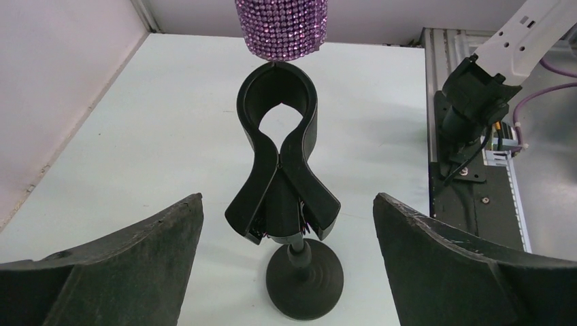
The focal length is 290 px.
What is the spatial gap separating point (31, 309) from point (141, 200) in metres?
0.506

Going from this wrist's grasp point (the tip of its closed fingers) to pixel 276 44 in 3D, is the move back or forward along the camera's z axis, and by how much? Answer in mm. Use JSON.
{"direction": "back", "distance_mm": 34}

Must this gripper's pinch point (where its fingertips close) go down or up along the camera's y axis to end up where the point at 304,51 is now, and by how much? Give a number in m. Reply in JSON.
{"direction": "up", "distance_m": 0.065}

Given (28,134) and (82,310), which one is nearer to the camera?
(82,310)

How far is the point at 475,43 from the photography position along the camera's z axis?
2.130ft

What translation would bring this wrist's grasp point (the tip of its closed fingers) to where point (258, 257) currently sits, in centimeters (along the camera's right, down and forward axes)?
(-4.7, 12.2, 29.2)

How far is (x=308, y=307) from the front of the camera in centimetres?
39.0

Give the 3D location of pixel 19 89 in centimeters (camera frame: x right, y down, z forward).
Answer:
(-49.3, -13.5, 52.7)

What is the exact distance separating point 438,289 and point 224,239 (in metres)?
0.413

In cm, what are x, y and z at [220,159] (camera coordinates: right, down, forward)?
(-12.9, -0.7, 54.3)

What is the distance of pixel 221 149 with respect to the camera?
55.6cm

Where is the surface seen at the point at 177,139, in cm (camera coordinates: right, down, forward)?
(-22.4, -4.8, 58.0)

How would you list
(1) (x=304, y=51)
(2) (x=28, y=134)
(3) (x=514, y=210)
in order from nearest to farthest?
1. (1) (x=304, y=51)
2. (3) (x=514, y=210)
3. (2) (x=28, y=134)

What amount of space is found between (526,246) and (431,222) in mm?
431

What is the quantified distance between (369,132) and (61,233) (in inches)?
22.31

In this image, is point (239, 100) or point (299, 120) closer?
point (239, 100)

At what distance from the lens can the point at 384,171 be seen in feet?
1.642

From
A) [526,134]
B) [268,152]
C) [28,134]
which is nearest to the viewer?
[268,152]

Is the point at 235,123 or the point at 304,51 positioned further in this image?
the point at 235,123

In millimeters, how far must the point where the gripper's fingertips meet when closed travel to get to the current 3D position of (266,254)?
318

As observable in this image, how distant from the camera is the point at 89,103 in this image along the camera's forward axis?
663 millimetres

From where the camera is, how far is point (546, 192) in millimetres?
451

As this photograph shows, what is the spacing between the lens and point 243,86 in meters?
0.163

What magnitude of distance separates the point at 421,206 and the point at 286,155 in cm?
38.9

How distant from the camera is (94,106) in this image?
2.161 ft

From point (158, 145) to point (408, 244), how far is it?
56.5cm

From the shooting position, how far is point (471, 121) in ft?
1.456
